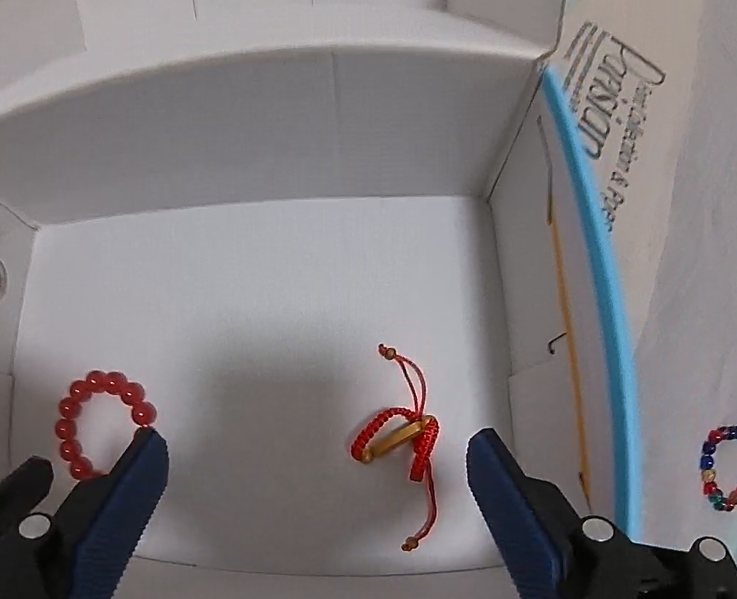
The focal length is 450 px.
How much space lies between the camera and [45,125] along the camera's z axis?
0.174m

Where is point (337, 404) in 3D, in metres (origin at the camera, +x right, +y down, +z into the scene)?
(-0.016, 0.056, 0.235)

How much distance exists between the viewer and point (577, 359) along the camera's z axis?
0.158 meters

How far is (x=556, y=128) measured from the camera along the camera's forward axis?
0.533 ft

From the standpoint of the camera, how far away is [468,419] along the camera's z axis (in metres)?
0.234

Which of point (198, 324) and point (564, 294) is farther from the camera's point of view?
point (198, 324)

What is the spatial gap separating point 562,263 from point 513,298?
0.226 feet

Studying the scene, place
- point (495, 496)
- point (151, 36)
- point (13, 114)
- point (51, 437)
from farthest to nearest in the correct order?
point (151, 36)
point (51, 437)
point (13, 114)
point (495, 496)

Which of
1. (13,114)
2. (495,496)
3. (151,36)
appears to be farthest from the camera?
(151,36)

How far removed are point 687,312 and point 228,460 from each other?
0.317 m

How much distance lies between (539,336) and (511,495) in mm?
125

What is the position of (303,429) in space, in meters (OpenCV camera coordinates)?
(-0.034, 0.069, 0.231)

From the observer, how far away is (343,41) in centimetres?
16.3

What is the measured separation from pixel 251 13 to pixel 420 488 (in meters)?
0.390

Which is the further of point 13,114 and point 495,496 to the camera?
point 13,114

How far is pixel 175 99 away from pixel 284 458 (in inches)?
7.48

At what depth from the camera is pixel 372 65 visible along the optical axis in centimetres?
17.4

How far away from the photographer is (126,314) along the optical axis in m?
0.249

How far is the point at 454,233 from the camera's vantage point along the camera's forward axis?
0.266 m

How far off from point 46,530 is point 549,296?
19.2 cm

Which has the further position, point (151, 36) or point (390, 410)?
point (151, 36)

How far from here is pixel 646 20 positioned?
1.244 feet

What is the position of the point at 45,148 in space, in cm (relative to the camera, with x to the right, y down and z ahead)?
(-17.5, -8.7, 19.0)
